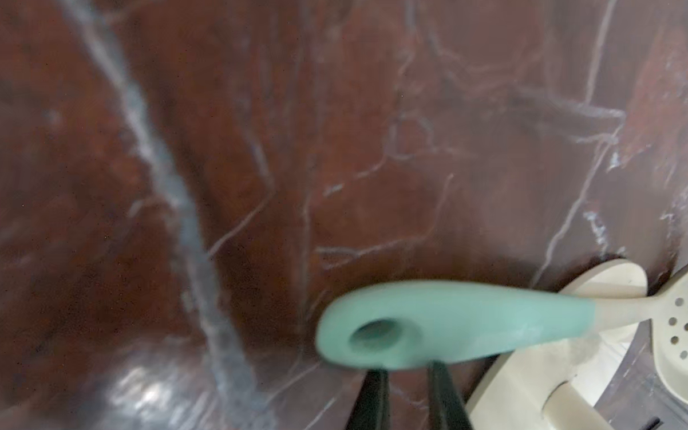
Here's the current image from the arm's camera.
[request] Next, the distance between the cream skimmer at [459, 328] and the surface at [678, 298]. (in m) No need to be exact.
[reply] 0.18 m
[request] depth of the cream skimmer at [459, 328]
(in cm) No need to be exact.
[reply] 11 cm
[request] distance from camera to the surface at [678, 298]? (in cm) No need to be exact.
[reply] 20 cm
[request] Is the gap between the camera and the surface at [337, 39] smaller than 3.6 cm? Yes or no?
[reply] no
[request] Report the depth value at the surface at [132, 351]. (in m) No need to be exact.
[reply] 0.07 m
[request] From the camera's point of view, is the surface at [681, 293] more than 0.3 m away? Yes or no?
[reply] no
